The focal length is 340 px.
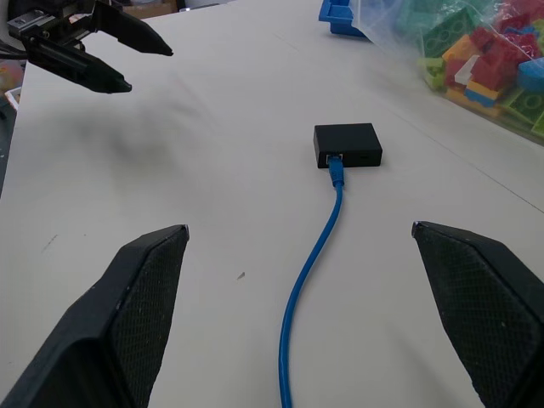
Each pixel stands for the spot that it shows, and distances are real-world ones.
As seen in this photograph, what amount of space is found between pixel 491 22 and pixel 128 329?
415 mm

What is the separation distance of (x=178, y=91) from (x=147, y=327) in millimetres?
398

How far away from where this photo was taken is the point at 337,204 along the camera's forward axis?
252mm

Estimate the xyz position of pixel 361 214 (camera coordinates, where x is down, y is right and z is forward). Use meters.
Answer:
(0.009, 0.072, 0.254)

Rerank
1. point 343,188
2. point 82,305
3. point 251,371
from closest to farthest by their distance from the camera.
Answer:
point 82,305, point 251,371, point 343,188

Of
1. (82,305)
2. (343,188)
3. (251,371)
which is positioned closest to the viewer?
(82,305)

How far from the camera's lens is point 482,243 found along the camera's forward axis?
0.08 metres

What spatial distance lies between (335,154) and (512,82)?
7.48 inches

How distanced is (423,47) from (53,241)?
0.42 meters

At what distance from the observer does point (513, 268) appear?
68mm

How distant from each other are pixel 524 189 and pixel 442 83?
0.17 m

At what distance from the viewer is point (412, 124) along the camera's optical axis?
0.35 metres

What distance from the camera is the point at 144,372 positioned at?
0.224ft

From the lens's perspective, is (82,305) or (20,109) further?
(20,109)

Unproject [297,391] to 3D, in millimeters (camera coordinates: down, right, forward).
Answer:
(95, 15, 166)

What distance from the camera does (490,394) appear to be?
0.222 ft

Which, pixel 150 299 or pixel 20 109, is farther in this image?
pixel 20 109

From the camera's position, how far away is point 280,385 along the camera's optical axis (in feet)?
0.56

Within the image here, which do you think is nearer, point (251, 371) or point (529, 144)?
point (251, 371)

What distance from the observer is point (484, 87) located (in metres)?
0.34

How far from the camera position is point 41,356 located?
2.14 inches

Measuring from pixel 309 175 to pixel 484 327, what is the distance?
0.760ft

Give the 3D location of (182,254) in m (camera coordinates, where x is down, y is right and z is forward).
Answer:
(0.015, -0.025, 0.100)
